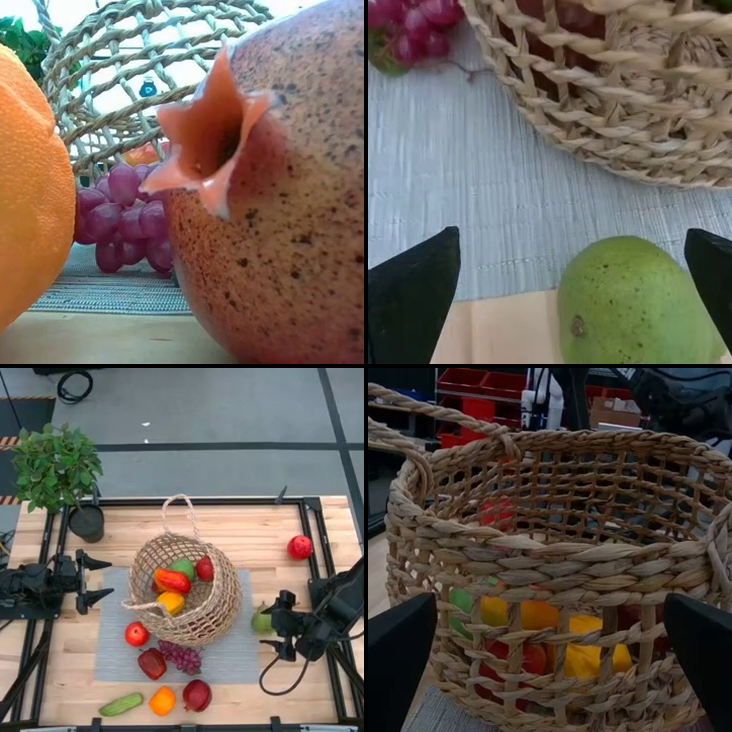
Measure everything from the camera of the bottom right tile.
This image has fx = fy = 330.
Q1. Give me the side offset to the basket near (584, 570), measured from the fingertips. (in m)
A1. 0.015 metres to the right

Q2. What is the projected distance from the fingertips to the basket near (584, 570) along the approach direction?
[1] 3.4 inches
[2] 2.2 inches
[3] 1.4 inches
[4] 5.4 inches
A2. [3] 1.4 inches

